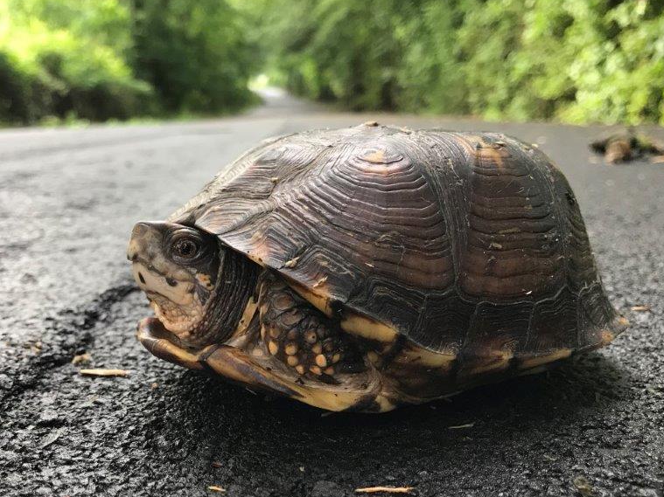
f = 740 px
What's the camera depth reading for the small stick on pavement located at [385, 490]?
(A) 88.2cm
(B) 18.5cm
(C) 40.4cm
(B) 18.5cm
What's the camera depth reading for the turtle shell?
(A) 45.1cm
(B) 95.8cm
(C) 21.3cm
(C) 21.3cm
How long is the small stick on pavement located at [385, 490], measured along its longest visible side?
1.4cm
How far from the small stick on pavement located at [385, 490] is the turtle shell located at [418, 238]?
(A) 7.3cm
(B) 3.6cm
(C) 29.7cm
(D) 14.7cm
(A) 7.3cm
